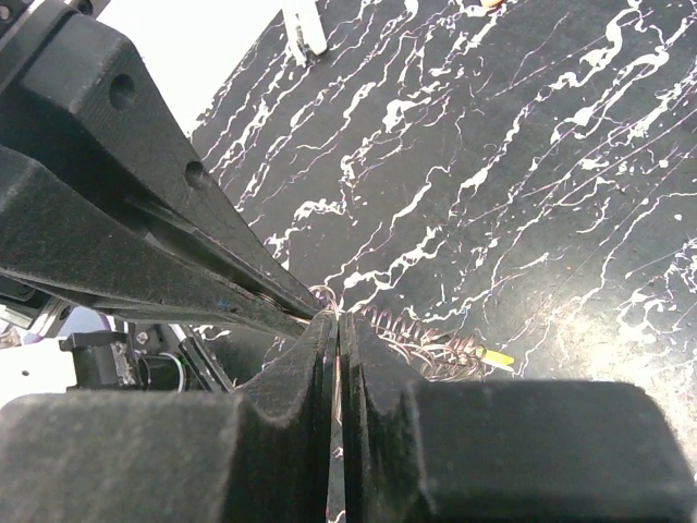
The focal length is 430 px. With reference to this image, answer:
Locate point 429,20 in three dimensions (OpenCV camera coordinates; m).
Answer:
(0.092, -0.280, 0.485)

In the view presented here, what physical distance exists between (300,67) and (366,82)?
104 millimetres

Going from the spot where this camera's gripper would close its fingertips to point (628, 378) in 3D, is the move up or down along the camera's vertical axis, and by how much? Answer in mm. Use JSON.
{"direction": "down", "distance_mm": 74}

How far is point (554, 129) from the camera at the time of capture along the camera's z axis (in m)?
0.404

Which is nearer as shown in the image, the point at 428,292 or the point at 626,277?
the point at 626,277

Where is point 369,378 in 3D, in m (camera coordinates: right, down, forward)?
(0.004, 0.023, 0.085)

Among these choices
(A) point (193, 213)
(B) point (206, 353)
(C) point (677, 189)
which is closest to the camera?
(A) point (193, 213)

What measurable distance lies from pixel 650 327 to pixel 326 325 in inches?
12.94

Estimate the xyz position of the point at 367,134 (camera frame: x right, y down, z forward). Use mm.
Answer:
(21, -149, 486)

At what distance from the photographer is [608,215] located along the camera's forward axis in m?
0.370

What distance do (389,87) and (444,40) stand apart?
3.05 inches

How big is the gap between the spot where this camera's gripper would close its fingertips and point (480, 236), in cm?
29.7

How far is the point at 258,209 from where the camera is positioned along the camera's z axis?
527mm

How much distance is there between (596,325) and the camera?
1.168 feet

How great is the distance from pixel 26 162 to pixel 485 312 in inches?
14.61

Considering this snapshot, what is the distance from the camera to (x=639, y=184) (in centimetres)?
36.5

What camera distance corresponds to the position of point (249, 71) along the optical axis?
23.00 inches

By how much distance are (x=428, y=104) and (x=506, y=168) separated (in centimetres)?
11.6

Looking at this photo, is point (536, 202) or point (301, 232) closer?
point (536, 202)

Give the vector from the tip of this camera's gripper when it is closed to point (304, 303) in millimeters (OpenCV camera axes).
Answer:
(-9, -2, 14)

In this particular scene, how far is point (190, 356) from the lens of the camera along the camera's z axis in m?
0.519

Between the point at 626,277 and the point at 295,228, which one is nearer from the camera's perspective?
the point at 626,277

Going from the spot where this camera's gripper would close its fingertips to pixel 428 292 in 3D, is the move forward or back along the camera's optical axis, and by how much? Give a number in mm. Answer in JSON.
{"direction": "forward", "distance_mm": 270}

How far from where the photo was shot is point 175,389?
1.594 feet

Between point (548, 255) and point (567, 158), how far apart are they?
94 millimetres

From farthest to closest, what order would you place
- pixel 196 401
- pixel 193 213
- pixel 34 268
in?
pixel 193 213 → pixel 34 268 → pixel 196 401

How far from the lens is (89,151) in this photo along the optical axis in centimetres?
9.8
